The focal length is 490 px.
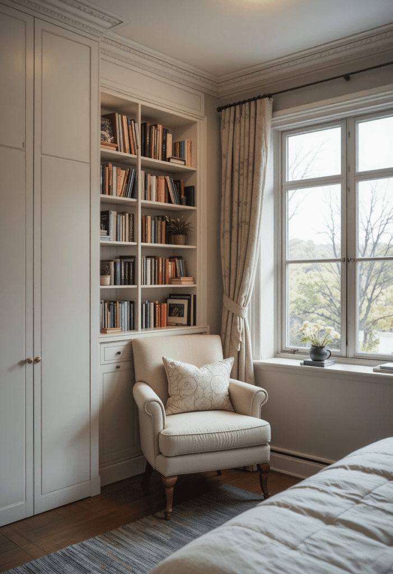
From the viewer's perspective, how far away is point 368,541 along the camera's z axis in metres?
1.22

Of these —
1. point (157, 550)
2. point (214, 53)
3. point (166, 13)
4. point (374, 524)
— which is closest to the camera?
point (374, 524)

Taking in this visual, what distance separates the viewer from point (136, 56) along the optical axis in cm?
354

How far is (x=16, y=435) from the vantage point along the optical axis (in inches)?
108

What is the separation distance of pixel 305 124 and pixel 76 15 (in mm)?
1850

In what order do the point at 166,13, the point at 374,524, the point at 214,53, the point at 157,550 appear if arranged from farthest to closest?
the point at 214,53
the point at 166,13
the point at 157,550
the point at 374,524

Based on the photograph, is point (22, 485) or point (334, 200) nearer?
point (22, 485)

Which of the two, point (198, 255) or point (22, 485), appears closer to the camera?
point (22, 485)

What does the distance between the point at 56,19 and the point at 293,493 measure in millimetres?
2869

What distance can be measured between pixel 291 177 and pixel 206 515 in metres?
2.61

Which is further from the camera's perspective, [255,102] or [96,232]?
[255,102]

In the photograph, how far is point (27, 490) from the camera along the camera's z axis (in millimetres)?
2805

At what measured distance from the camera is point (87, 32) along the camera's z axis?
3098 millimetres

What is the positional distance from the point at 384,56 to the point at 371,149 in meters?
0.61

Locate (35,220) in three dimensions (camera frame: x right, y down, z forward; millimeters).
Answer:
(-938, -389, 2840)

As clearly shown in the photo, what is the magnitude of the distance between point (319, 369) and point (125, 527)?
64.9 inches

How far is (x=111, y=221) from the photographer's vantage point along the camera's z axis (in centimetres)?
352

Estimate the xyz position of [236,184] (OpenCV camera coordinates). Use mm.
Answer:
(326, -831, 3951)

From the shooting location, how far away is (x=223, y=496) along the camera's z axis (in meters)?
3.15

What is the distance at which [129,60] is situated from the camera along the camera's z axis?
11.5ft

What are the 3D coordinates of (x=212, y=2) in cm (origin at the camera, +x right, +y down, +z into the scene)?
(10, -171, 293)

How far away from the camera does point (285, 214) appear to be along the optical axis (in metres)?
4.03

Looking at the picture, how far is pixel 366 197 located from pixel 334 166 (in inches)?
14.7
